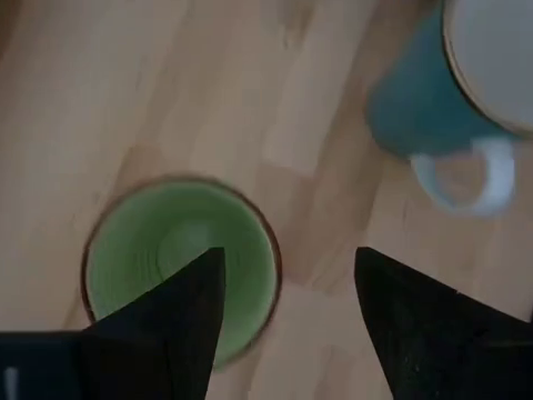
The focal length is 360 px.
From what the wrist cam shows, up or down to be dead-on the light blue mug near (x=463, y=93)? Up
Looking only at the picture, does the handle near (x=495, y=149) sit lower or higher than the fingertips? Higher
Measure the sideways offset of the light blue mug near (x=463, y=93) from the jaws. Right: 81 mm
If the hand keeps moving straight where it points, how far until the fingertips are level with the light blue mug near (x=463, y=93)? 73 mm
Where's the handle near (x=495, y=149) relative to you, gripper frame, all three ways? Right: 108 mm; up: 19 mm; forward: 83 mm
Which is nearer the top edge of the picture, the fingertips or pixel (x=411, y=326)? The fingertips
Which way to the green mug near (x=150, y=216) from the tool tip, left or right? Left
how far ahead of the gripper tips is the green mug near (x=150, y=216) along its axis 58 mm
